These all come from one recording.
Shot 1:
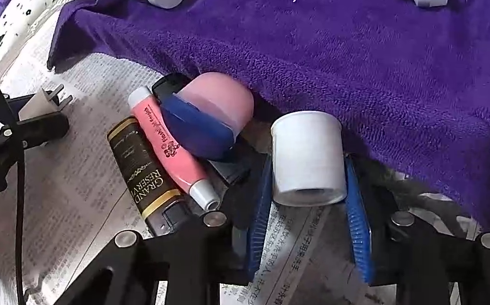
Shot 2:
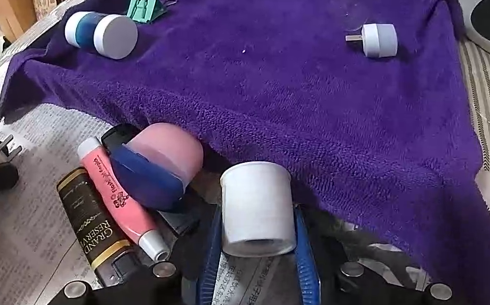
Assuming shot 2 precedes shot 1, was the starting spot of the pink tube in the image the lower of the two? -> yes
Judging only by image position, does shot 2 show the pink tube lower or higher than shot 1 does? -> lower
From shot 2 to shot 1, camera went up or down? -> down
